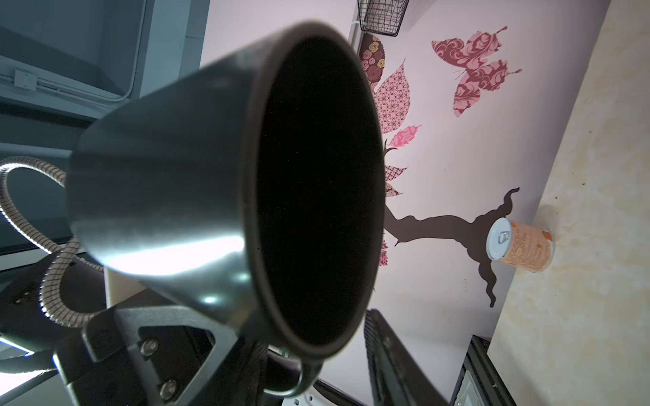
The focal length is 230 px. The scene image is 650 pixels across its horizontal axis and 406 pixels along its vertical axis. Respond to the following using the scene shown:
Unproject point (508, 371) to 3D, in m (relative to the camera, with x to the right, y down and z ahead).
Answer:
(0.333, 0.288, 0.391)

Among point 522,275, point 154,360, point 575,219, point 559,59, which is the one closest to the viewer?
point 154,360

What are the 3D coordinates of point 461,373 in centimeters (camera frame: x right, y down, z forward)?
(34.6, 39.8, 53.5)

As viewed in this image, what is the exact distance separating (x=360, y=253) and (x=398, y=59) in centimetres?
59.7

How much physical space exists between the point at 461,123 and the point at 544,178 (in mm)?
194

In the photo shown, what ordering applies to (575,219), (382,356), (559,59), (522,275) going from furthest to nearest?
(559,59) > (522,275) > (575,219) > (382,356)

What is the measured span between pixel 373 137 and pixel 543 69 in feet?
2.050

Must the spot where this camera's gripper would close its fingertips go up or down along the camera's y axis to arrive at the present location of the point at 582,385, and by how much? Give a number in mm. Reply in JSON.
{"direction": "down", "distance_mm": 164}

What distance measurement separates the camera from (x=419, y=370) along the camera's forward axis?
2.46 inches

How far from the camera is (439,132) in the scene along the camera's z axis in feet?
1.764

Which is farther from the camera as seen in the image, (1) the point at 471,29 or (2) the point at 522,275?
(1) the point at 471,29

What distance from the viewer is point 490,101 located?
19.82 inches

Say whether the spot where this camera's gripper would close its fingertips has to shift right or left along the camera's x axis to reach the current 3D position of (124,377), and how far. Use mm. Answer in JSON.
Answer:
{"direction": "left", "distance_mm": 99}

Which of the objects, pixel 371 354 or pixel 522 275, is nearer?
pixel 371 354

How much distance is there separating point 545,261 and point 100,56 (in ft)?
9.876

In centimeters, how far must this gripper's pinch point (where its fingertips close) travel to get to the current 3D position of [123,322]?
10.2

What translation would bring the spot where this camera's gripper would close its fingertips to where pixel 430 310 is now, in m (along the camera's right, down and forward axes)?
(0.287, 0.222, 0.467)

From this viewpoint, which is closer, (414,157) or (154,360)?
(154,360)

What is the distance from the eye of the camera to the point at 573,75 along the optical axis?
45.1 cm

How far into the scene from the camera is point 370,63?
578mm

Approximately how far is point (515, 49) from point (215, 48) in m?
0.786

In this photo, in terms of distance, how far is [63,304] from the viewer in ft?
0.537

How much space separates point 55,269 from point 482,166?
0.676 meters

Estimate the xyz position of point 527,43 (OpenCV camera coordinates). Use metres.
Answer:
(0.448, -0.294, 0.477)

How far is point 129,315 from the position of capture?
11.5 cm

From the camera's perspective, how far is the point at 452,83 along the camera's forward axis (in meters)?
0.526

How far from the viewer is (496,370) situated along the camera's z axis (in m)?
0.423
